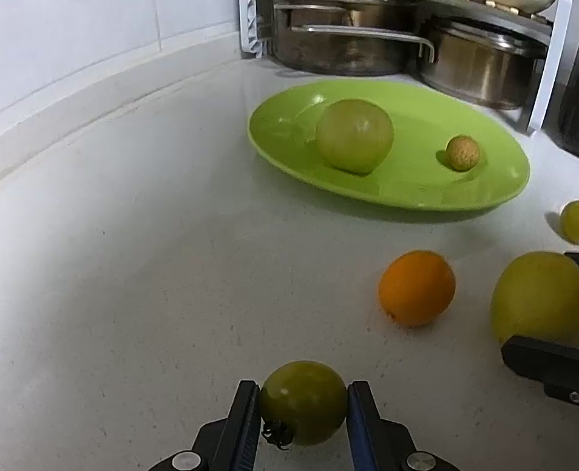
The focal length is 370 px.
The image puts the table at (77, 273) at a depth of 19.2 centimeters.
From the lens, the small green tomato at (303, 410) is about 10.1 centimeters away.
The camera depth at point (532, 416) is 12.1 centimeters.
The actual distance between the small green tomato at (303, 410) and the table at (77, 273) is close to 16.0 centimeters.
